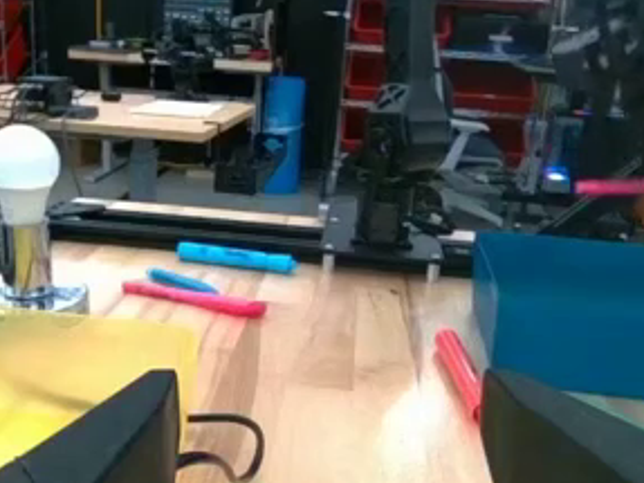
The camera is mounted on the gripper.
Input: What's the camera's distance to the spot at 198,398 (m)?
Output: 0.483 m
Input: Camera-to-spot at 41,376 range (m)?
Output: 0.444 m
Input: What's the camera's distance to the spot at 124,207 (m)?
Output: 0.861 m
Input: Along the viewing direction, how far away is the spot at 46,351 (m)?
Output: 0.436 m
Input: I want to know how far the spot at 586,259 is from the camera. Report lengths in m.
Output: 0.682 m
